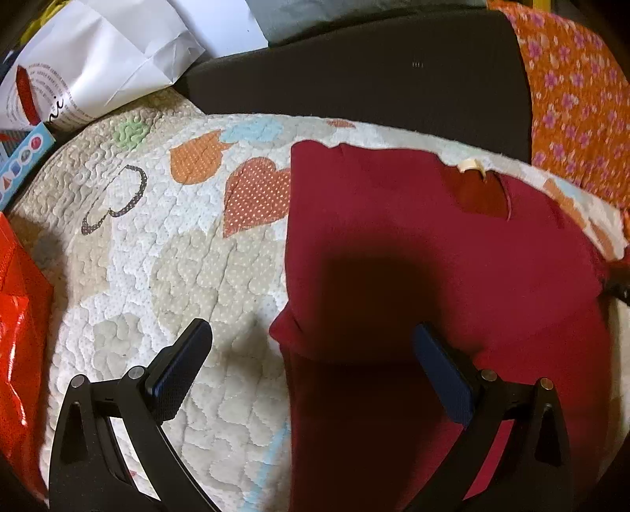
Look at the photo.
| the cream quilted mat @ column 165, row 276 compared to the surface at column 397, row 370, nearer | the surface at column 397, row 370 |
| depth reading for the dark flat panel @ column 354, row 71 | 26.8 cm |
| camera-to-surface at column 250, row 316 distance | 16.4 cm |
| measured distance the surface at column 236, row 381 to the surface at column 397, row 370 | 10.2 cm |
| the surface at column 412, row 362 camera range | 12.9 cm |
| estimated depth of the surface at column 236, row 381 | 13.9 cm |
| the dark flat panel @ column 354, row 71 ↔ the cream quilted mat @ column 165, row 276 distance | 34.9 cm |
